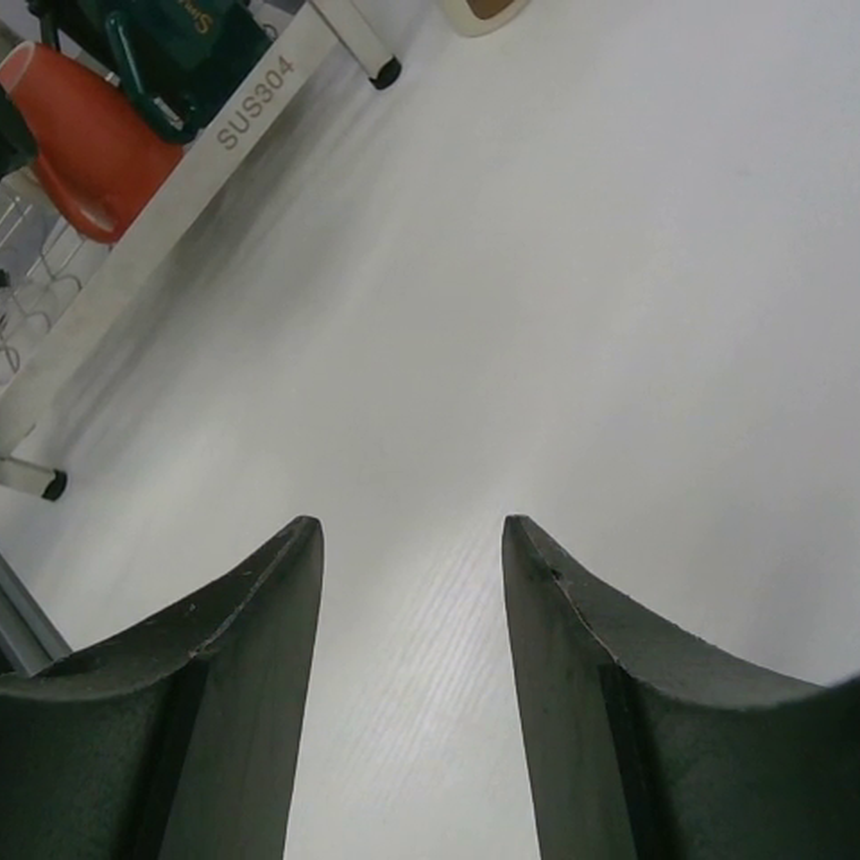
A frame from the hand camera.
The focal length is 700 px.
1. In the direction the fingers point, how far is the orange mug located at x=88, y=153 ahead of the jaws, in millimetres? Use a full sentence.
The approach-axis offset between the TCP and the orange mug located at x=88, y=153 is 324 millimetres.
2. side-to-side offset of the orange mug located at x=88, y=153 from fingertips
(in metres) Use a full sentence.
The left/right displacement of the orange mug located at x=88, y=153 relative to the tool tip is 0.202 metres left.
